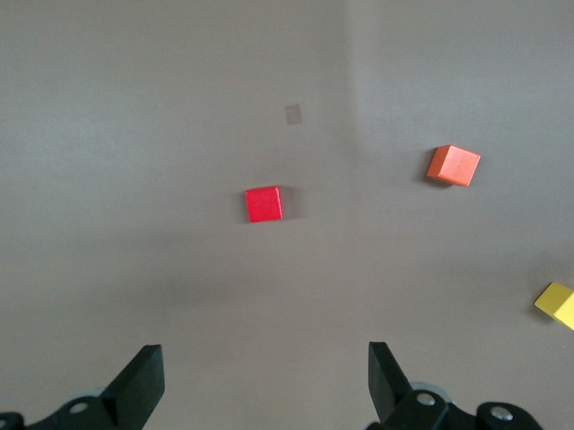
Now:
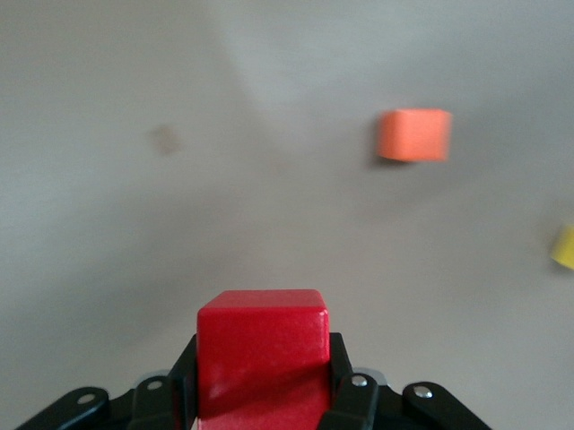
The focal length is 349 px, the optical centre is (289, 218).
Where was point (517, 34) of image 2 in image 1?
[546, 126]
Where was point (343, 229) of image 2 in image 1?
[383, 216]
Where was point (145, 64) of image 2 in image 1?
[300, 66]
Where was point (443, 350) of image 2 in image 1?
[426, 341]
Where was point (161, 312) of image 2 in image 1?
[242, 225]
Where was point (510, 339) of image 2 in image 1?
[482, 355]
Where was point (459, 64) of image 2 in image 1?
[500, 132]
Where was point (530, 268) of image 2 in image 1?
[513, 302]
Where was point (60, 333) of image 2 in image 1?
[174, 213]
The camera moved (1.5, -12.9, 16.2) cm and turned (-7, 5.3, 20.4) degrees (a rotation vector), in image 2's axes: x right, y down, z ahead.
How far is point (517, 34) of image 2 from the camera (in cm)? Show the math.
In image 1: (546, 126)
Lens distortion: small
Without the rotation = (546, 126) rotated by (7, -5.3, -20.4) degrees = (458, 7)
Shift in x = 458 - 517 = -59 px
Pixels from centre = 458 - 289 = 169 px
Depth = (focal length · move right - pixels from centre · move ahead) / shift = (349 · 1.5 - 169 · 16.2) / (-59) = (523.5 - 2737.8) / (-59) = -2214.3 / (-59) = 37.5 cm
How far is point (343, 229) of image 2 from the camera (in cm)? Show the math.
In image 1: (383, 216)
Lens distortion: small
Without the rotation = (383, 216) rotated by (7, -5.3, -20.4) degrees = (337, 148)
Shift in y = 148 - 229 = -81 px
Pixels from centre = 148 - 218 = -70 px
Depth = (focal length · move down - pixels from centre · move ahead) / shift = (349 · (-12.9) - (-70) · 16.2) / (-81) = (-4502.1 - (-1134)) / (-81) = -3368.1 / (-81) = 41.6 cm
